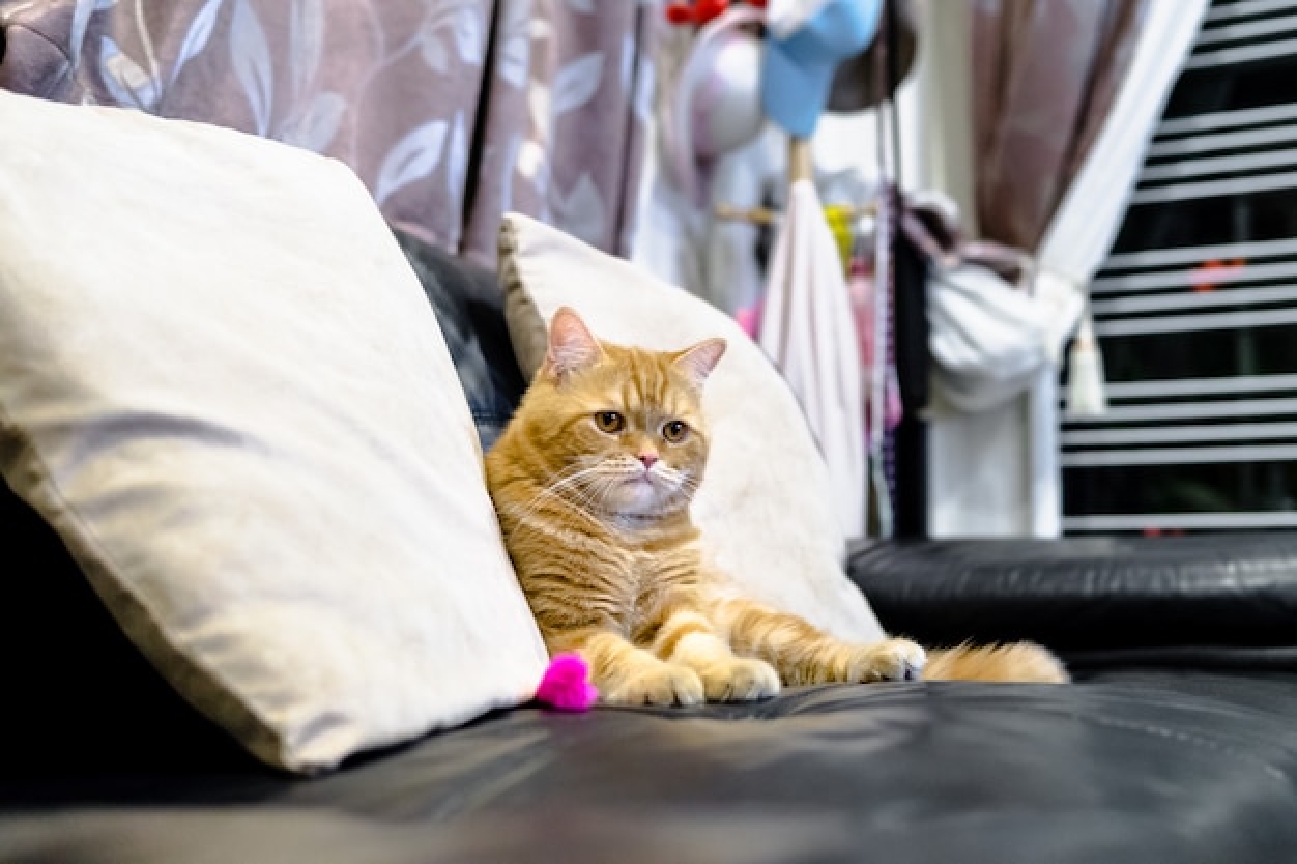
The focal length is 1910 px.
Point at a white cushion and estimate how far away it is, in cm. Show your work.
Location: (740, 409)
Edge pixels: (516, 214), (881, 632)
Span in pixels = sqrt((881 - 516)^2 + (632 - 214)^2) = 555 px
True span ≈ 46.0 cm
Depth = focal length * true span / span in pixels = 1910 * 46.0 / 555 = 158.3 cm
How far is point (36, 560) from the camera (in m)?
1.070
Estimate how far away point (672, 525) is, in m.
1.422
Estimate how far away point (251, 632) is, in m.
0.966
